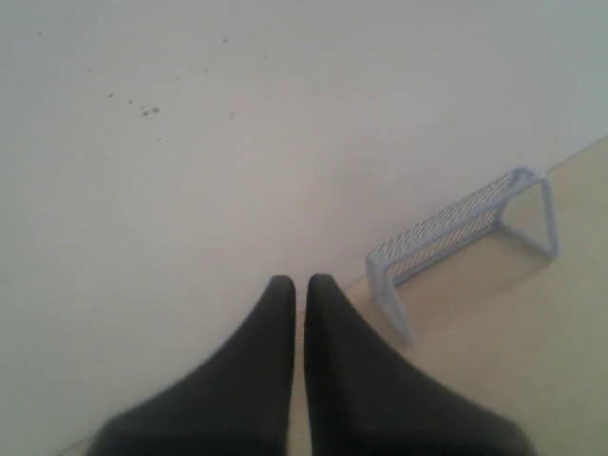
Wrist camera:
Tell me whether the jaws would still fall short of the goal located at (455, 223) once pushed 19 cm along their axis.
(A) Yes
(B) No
(A)
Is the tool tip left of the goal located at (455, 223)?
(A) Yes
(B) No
(A)
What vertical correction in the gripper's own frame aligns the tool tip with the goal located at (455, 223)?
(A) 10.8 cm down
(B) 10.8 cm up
(A)
